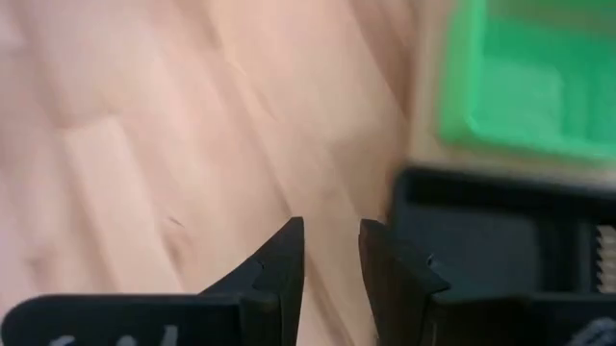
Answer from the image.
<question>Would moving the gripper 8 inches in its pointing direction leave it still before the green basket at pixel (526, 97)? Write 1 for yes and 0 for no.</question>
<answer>0</answer>
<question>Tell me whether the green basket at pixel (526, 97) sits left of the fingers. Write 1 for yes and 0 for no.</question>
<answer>0</answer>
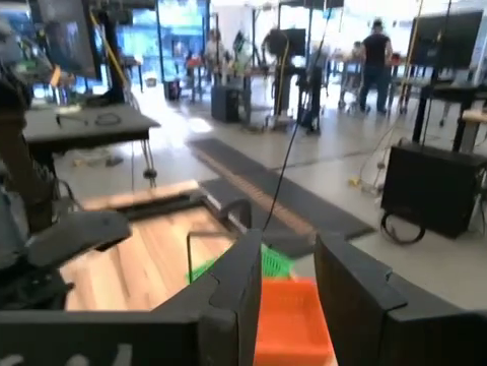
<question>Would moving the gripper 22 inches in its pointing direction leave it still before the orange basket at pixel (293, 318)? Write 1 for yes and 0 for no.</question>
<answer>0</answer>
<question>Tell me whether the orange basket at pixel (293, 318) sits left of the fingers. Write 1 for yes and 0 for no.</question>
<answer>0</answer>
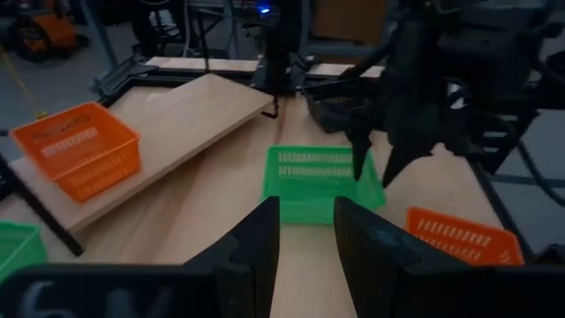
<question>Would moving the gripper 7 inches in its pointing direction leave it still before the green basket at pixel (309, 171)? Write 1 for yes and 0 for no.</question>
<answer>1</answer>
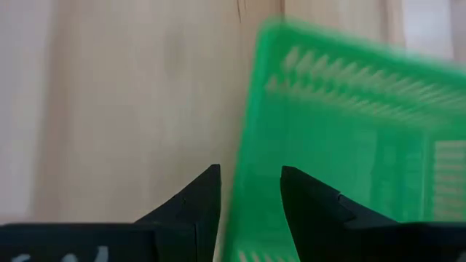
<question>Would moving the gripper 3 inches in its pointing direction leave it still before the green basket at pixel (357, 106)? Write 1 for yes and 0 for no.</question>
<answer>0</answer>
